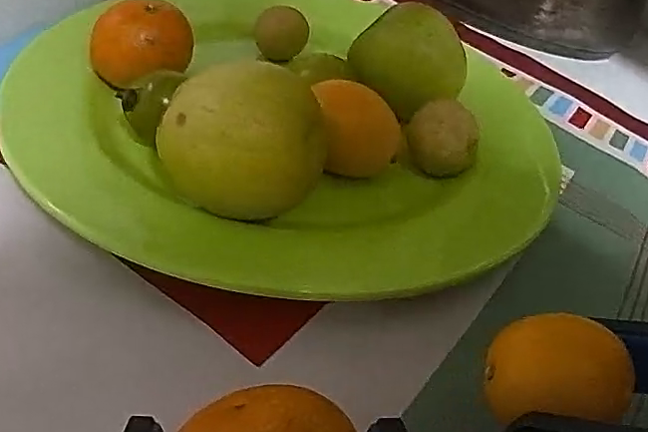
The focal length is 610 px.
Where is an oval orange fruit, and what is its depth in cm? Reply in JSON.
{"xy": [357, 128], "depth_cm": 19.8}
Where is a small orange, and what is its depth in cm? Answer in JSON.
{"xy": [142, 39], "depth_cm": 22.1}
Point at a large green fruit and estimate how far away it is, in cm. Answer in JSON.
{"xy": [238, 139], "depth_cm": 16.5}
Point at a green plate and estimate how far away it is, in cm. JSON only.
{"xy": [71, 198], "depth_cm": 17.4}
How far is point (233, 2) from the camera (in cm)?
29.3
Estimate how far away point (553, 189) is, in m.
0.20
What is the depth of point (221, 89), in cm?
16.7
